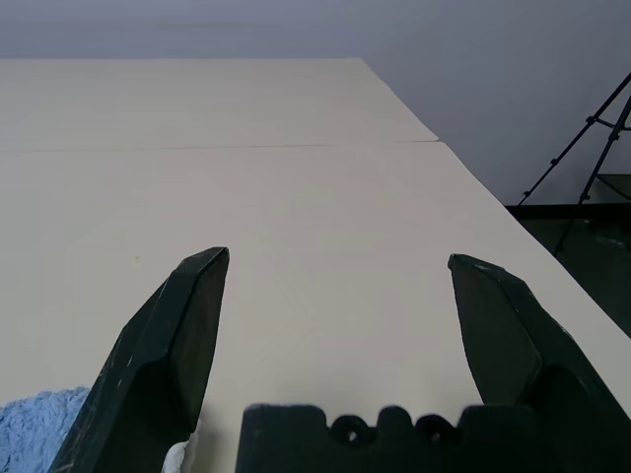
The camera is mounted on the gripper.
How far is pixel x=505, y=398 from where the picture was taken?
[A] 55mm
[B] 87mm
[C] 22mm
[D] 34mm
B
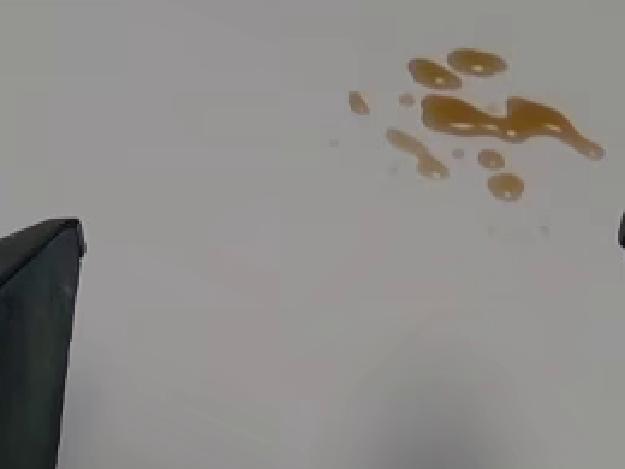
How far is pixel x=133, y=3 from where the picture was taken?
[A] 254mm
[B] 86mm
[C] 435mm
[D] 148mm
A
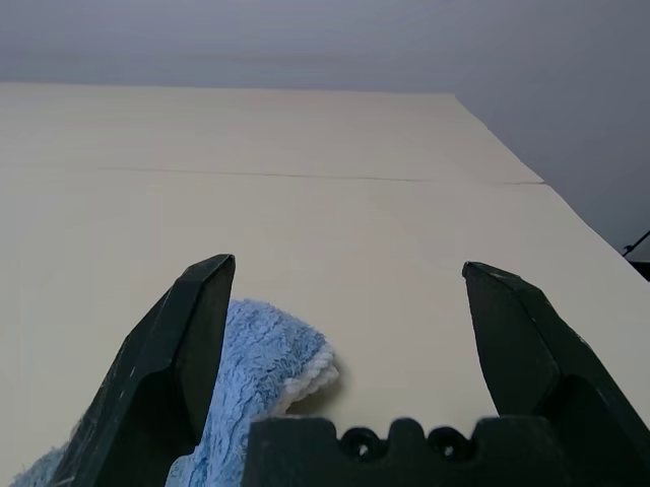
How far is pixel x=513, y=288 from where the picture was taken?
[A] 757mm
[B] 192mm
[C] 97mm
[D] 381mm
C
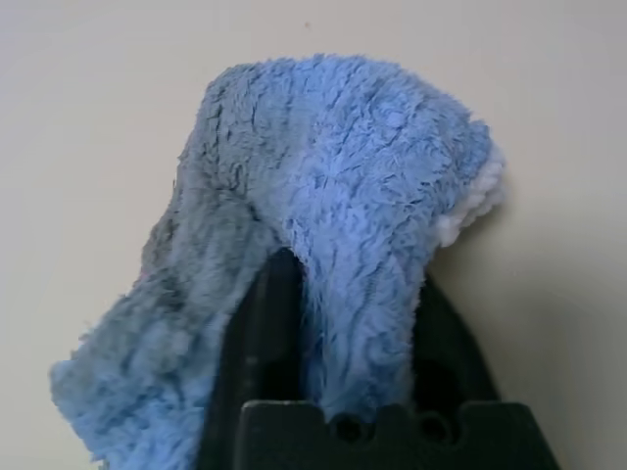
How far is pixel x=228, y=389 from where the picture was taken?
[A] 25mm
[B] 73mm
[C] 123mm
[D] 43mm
B
